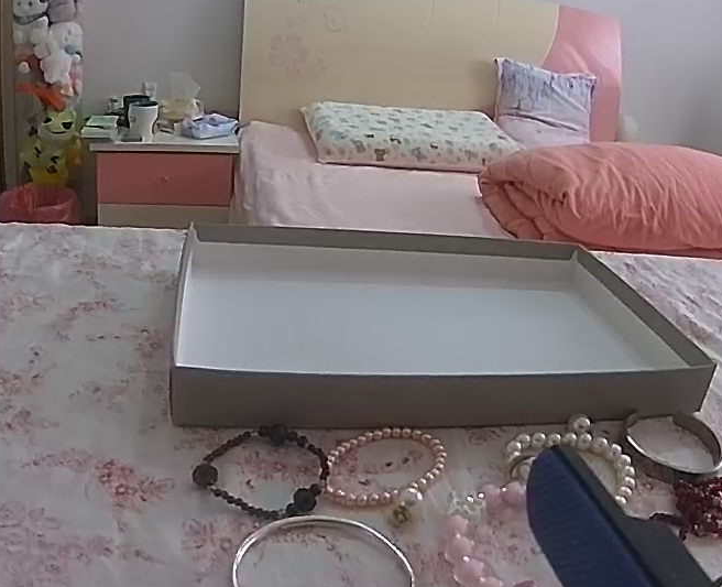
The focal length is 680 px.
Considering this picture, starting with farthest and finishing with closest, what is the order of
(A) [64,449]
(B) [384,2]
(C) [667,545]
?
(B) [384,2]
(A) [64,449]
(C) [667,545]

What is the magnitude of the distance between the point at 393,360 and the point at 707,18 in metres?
2.968

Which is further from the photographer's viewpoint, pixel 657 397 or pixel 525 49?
pixel 525 49

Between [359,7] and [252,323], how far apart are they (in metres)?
2.058

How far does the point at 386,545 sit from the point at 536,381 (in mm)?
127

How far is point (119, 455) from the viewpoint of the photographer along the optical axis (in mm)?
299

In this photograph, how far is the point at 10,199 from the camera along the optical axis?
1.911 meters

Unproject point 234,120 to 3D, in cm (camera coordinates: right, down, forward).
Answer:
(-41.3, -57.9, 218.3)

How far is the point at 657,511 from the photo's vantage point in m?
0.309

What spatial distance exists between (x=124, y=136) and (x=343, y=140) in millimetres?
695

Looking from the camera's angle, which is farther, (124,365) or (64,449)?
(124,365)

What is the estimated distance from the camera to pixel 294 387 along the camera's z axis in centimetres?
32.5

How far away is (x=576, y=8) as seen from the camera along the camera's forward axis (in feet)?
8.019

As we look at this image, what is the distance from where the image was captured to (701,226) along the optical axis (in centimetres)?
137.3

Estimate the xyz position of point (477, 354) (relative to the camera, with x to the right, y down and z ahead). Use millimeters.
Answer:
(76, 39, 434)

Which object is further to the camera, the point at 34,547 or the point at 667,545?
the point at 34,547

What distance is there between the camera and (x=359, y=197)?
1720 millimetres

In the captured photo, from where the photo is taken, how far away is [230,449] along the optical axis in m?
0.317

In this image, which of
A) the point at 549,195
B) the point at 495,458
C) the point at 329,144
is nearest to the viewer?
the point at 495,458

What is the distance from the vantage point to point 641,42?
257.0 centimetres

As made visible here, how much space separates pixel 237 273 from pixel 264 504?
24.2cm

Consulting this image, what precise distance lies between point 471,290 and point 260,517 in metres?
0.295

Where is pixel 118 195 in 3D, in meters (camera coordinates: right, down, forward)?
(-0.761, -0.310, 2.022)
